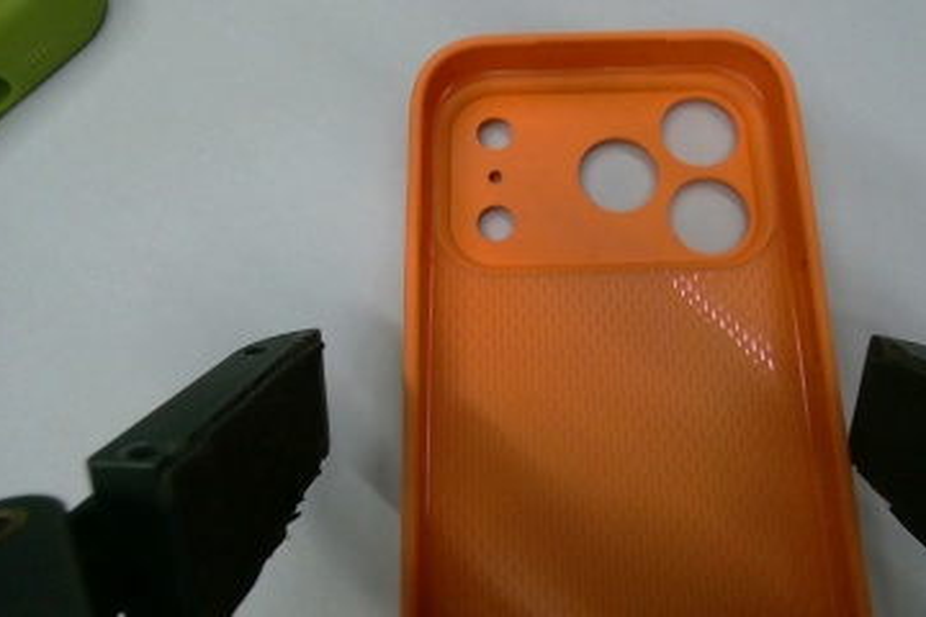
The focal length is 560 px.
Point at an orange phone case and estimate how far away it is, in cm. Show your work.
Location: (623, 348)
Edges: (405, 323), (829, 323)
Size in the image = 829 - 405 = 424 px
Real size ≈ 7.7 cm
Depth = focal length * real size / size in the image = 560 * 7.7 / 424 = 10.2 cm
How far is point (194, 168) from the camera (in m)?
0.117
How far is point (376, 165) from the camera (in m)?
0.116
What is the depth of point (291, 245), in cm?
11.2
